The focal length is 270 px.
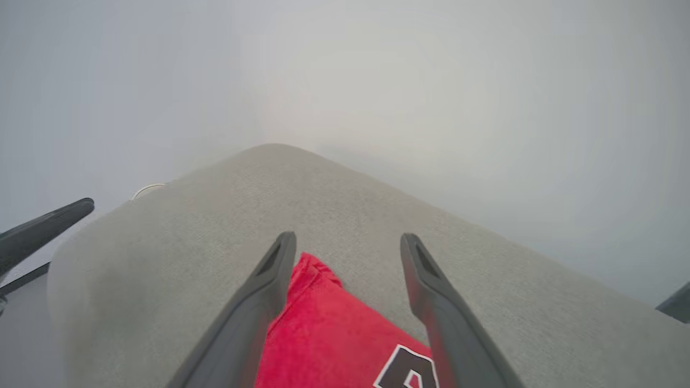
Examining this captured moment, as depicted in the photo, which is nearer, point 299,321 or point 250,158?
point 299,321

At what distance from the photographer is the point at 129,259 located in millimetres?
391

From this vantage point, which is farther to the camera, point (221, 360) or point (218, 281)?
point (218, 281)

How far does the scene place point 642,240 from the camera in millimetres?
402

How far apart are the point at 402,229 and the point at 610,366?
0.26 meters

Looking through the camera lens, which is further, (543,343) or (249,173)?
(249,173)

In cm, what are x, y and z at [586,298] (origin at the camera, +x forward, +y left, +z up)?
(30.2, -28.6, -12.4)

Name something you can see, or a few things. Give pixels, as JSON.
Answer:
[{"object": "garment", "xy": [334, 339]}]

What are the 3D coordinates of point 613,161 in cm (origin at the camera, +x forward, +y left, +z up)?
(38.3, -40.5, 4.8)

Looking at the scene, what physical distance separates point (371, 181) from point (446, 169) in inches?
7.55

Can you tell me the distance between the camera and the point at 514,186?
507 millimetres

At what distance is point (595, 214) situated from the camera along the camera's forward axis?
0.43 metres

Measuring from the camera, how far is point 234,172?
0.55m

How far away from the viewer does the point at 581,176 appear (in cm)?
42.3

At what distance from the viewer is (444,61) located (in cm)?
46.3

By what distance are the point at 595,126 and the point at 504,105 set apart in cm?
12.9

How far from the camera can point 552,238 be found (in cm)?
50.2

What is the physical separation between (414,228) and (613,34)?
13.68 inches
